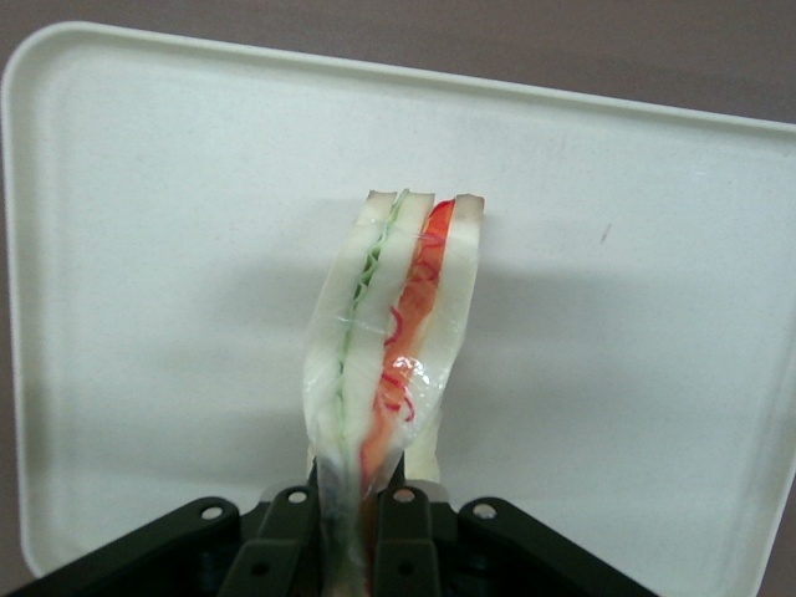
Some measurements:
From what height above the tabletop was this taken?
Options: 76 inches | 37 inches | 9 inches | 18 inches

9 inches

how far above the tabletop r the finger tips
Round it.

3 inches.

